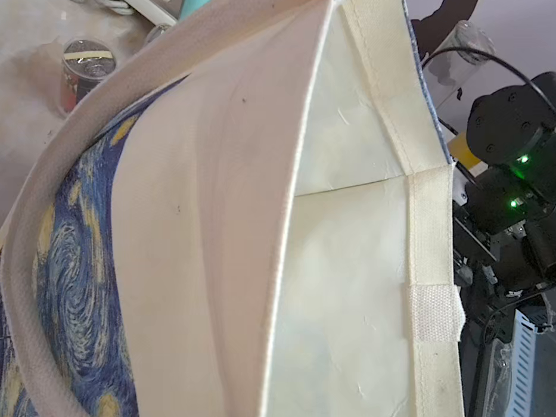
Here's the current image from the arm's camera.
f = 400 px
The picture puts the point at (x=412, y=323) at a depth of 274 millimetres.
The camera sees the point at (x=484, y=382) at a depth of 515 millimetres.
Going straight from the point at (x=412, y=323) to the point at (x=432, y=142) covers 110 millimetres.
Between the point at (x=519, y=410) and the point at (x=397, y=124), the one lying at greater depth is the point at (x=519, y=410).
